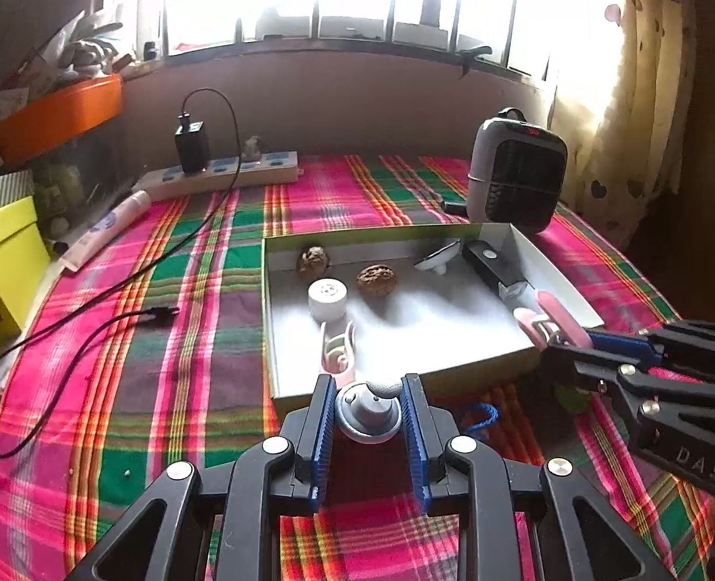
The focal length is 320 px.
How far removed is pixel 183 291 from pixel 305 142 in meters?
0.408

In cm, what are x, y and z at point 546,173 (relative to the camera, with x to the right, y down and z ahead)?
(21.0, -13.3, 29.6)

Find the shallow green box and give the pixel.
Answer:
(398, 370)

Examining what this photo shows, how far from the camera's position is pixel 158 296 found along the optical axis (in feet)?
0.783

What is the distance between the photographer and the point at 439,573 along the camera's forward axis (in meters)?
0.105

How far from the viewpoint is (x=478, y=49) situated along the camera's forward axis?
1.600 feet

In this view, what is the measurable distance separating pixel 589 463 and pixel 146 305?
354mm

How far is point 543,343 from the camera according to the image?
0.137 metres

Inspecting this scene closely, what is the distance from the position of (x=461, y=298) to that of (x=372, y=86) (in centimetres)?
46.6

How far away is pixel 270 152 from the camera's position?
53.9 centimetres

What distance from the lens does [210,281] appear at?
0.836 ft

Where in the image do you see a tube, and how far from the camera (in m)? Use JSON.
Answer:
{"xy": [107, 226], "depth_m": 0.291}

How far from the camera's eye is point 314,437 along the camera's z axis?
8.1cm

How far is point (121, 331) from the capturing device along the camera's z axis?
207 millimetres

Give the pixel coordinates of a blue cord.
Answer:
(494,416)

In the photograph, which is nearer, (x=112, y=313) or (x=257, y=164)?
(x=112, y=313)

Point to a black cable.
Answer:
(107,323)

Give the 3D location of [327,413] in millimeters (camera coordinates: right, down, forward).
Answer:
(-10, 39, 96)

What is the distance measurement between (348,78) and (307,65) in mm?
78

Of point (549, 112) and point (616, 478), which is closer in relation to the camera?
point (616, 478)

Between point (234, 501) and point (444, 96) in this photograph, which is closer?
point (234, 501)
